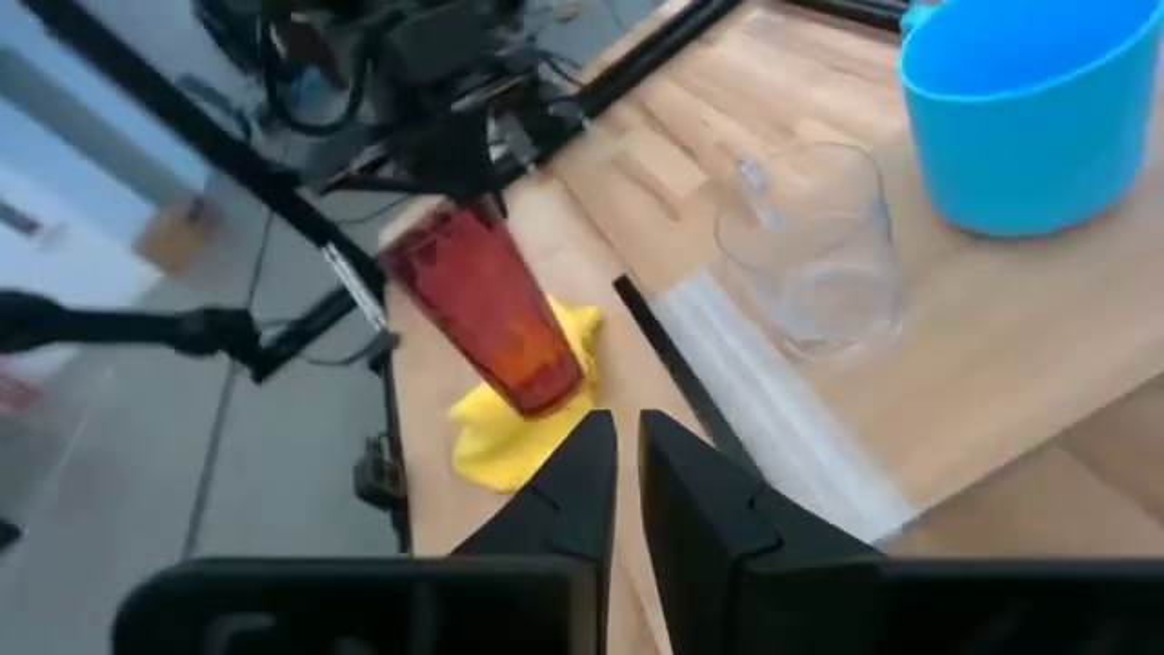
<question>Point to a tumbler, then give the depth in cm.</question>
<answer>x=488, y=328, 40.8 cm</answer>
